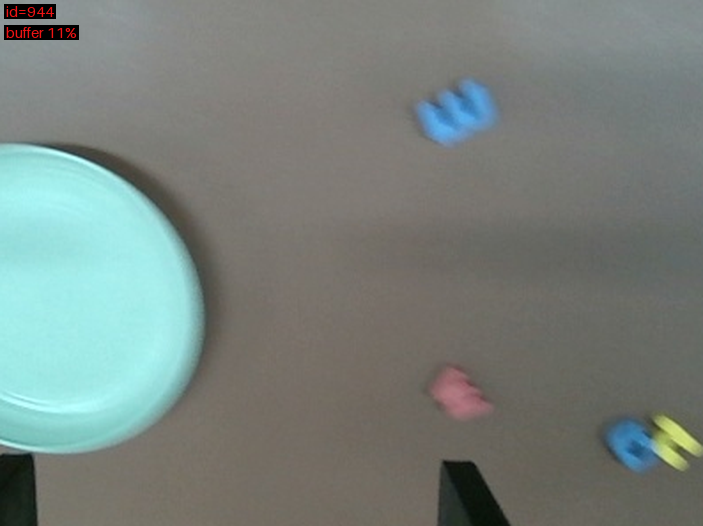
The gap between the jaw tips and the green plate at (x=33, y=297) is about 12.3 in.
